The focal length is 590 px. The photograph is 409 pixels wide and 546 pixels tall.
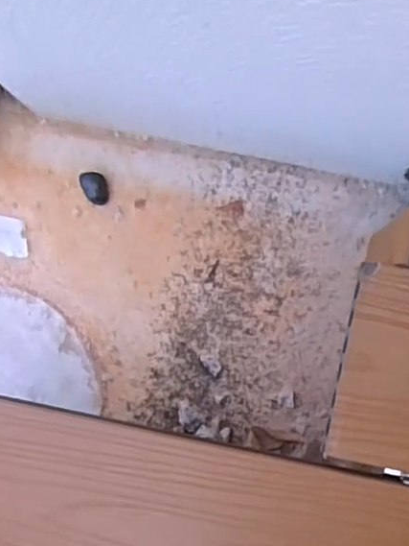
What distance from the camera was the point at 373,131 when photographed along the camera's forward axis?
1.361 ft

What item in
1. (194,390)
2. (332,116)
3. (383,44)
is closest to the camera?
(383,44)

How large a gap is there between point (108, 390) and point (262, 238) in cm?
20.4

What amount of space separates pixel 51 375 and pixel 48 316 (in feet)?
0.188

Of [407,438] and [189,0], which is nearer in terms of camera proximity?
[189,0]

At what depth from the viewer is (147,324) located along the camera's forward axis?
1.831ft

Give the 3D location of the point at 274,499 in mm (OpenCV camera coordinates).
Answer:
(49, 158, 397)

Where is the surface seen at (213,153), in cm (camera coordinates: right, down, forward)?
(0.8, -10.9, 56.1)

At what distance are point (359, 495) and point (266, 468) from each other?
71mm

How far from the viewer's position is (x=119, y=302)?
1.846 ft

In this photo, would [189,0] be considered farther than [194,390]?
No

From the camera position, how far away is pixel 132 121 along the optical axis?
21.48 inches

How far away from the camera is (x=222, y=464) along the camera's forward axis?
39.9 centimetres

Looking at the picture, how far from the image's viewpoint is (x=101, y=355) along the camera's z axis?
55.9 centimetres

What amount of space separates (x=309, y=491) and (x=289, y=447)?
5.00 inches

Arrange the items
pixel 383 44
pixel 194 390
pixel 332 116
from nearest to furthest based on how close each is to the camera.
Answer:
pixel 383 44 < pixel 332 116 < pixel 194 390

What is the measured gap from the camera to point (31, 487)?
41.5 cm

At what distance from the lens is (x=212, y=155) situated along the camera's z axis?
1.842ft

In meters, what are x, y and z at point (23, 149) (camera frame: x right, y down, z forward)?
(-0.171, -0.115, 0.583)

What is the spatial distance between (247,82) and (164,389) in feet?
0.950

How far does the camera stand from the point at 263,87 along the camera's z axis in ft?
1.254

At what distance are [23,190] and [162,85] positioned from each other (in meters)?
0.214
